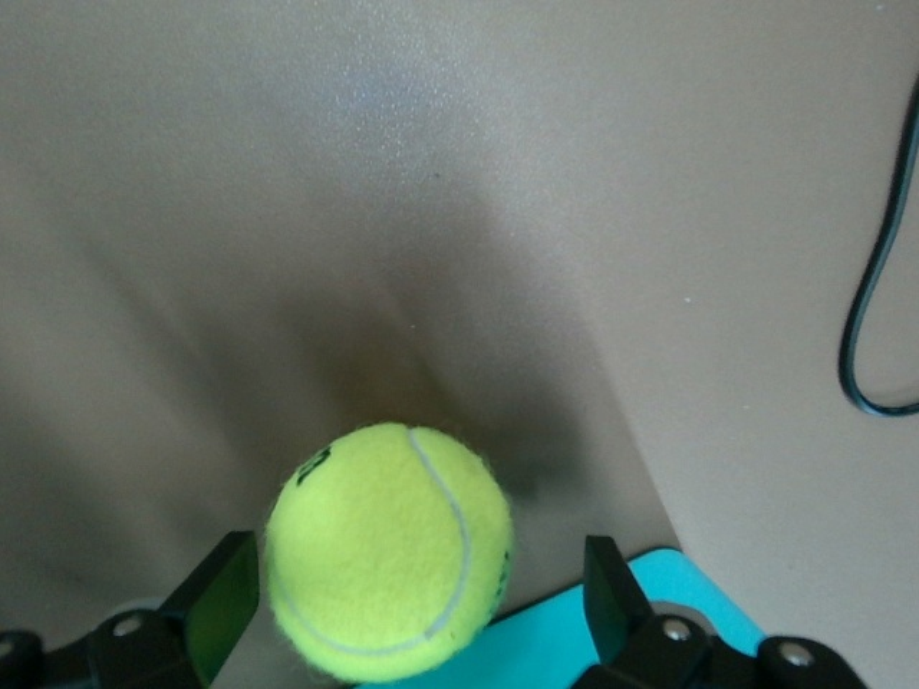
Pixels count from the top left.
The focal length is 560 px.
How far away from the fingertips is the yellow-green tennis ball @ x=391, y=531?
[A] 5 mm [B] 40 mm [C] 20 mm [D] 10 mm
B
